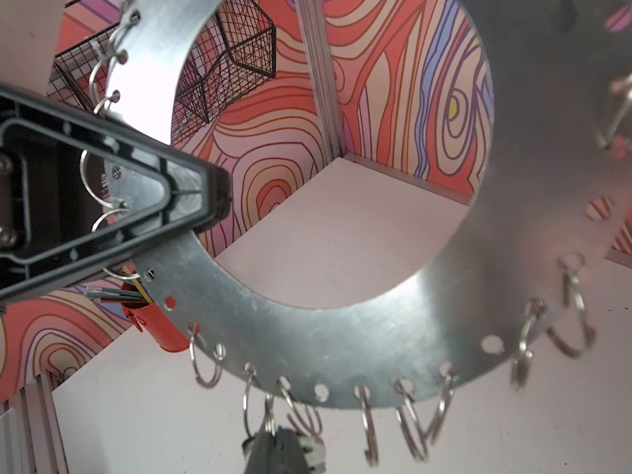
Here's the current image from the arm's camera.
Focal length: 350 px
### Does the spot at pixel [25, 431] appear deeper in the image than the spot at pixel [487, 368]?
yep

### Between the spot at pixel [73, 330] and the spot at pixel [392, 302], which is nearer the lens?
the spot at pixel [392, 302]

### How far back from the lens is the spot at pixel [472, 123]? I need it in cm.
59.9cm

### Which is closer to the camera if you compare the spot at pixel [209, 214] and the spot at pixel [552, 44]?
the spot at pixel [552, 44]

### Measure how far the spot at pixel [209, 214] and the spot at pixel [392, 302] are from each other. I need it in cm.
5.7cm

